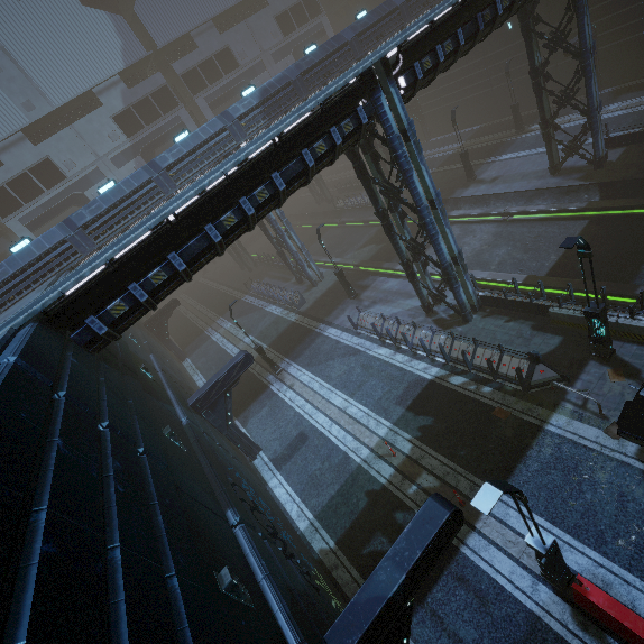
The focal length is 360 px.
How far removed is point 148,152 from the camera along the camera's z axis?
143ft

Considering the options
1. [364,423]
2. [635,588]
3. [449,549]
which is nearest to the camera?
[635,588]

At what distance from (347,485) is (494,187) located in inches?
946

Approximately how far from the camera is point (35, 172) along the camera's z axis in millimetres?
38766

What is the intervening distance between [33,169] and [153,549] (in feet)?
159

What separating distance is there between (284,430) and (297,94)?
75.5 feet

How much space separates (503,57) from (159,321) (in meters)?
39.4

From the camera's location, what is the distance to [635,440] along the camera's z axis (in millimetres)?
9571

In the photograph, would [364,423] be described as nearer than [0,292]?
Yes

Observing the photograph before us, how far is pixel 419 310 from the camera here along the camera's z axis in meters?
21.0

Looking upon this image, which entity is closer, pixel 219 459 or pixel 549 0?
pixel 219 459

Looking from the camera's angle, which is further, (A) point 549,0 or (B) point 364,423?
(A) point 549,0

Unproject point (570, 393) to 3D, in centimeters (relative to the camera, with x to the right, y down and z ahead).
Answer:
(896, 258, 1289)

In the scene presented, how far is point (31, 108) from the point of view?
37.6 meters

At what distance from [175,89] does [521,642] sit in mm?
59489

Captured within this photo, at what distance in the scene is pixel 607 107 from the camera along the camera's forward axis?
27243 mm

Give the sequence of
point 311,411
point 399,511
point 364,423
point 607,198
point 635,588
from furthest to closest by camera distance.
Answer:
point 607,198
point 311,411
point 364,423
point 399,511
point 635,588

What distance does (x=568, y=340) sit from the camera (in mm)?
14502

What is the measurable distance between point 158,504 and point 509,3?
21.9m

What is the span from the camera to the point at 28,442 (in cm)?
431

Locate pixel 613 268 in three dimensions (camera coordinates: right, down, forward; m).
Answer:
(14.06, -2.55, 17.36)

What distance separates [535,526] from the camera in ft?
25.0

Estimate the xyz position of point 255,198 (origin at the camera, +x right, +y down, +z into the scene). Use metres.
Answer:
(-2.06, -3.82, 11.14)
